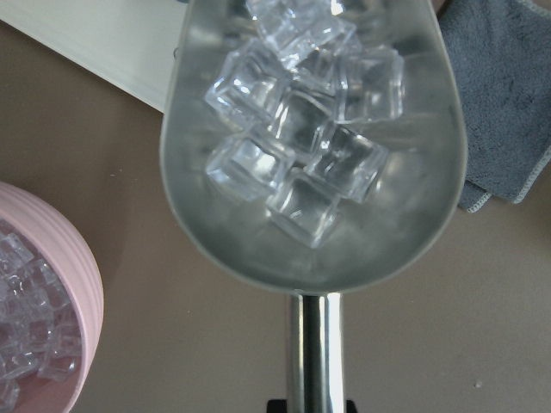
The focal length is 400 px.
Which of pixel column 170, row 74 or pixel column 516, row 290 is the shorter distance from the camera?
pixel column 170, row 74
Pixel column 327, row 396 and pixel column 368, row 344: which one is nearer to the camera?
pixel column 327, row 396
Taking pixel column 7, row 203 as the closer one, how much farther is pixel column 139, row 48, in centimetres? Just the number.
4.7
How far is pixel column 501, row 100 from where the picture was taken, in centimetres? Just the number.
28.7
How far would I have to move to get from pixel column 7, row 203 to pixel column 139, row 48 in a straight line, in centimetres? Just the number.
13.6
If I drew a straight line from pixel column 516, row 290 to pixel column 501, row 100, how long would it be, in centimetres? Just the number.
15.8
